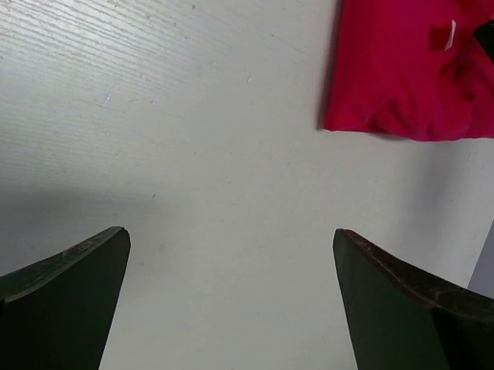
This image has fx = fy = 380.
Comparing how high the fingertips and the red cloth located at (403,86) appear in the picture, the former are lower.
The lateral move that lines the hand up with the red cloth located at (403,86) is 15.4 cm right.
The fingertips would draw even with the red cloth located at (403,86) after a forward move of 22.4 cm.
